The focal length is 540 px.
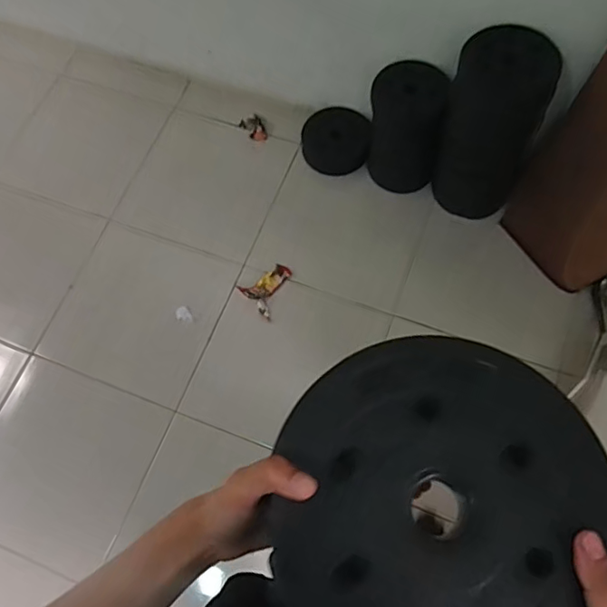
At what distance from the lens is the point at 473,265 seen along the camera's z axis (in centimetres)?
137.2

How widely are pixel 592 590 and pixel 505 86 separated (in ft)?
3.67

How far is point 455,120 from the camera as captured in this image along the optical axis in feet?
4.05

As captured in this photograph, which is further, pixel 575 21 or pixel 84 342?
pixel 84 342

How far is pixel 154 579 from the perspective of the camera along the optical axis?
1.025 feet

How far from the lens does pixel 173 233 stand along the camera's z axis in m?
1.49

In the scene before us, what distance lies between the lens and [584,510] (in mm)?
269

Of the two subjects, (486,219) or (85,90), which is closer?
(486,219)

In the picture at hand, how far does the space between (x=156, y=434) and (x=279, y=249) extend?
1.806ft

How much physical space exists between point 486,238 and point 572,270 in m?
0.21

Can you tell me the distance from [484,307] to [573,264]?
0.22 m

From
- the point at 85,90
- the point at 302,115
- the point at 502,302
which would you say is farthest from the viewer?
the point at 85,90

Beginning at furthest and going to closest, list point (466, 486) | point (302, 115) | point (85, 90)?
1. point (85, 90)
2. point (302, 115)
3. point (466, 486)

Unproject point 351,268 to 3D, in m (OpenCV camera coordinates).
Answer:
(0.124, -0.089, 1.395)

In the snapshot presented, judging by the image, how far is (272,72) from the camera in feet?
4.90

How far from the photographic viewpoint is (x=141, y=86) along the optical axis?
163.2cm

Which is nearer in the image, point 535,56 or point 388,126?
point 535,56

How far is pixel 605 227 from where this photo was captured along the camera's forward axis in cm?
117.2

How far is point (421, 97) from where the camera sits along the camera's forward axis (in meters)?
1.31

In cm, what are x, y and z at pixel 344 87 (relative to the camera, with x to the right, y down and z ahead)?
(10.8, -56.9, 143.3)

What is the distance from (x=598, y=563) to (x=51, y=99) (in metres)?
1.83

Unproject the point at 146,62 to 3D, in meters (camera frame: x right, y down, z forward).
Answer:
(-0.462, -0.706, 1.601)

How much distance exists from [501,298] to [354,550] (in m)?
1.17
